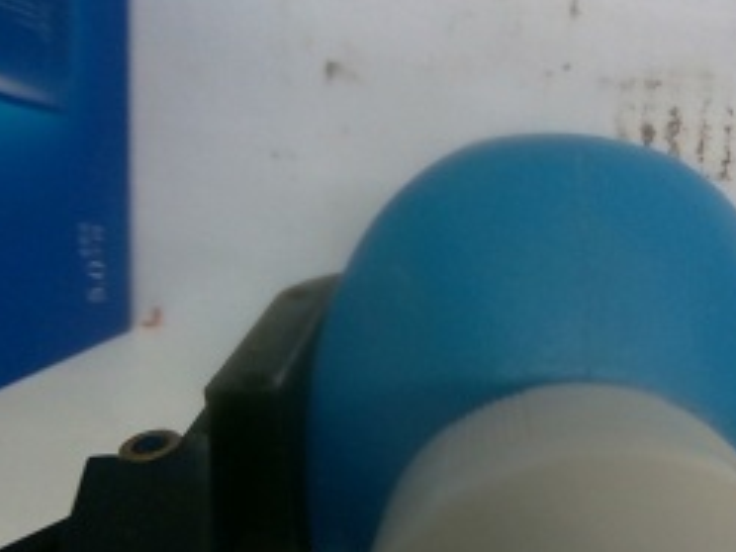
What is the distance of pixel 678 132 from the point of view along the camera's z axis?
0.258m

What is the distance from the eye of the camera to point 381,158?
27.7 centimetres

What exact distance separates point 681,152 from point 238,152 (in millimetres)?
188

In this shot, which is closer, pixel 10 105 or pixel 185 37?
pixel 10 105

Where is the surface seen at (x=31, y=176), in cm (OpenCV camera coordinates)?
(-10.9, -3.2, 22.9)

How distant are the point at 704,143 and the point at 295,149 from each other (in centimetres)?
17.4

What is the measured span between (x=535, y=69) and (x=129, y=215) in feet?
0.603

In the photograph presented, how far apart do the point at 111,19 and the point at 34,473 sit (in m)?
0.209

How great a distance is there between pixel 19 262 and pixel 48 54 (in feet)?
0.230

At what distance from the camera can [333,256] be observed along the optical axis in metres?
0.287

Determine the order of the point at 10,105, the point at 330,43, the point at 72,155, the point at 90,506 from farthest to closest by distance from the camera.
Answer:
1. the point at 330,43
2. the point at 72,155
3. the point at 10,105
4. the point at 90,506

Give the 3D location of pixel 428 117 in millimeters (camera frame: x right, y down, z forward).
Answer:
(26, -67, 272)

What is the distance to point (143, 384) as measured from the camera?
309 mm

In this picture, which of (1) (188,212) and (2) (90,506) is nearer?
(2) (90,506)

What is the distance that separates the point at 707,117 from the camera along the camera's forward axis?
0.837 ft

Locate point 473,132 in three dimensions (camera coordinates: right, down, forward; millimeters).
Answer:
(45, -61, 270)

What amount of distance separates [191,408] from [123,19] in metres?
0.168

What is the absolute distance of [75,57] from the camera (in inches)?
9.75

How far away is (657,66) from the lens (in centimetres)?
25.5

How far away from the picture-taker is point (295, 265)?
0.950 ft

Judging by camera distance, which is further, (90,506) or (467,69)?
(467,69)

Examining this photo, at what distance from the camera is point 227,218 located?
0.291 m

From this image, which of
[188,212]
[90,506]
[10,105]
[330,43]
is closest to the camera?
[90,506]
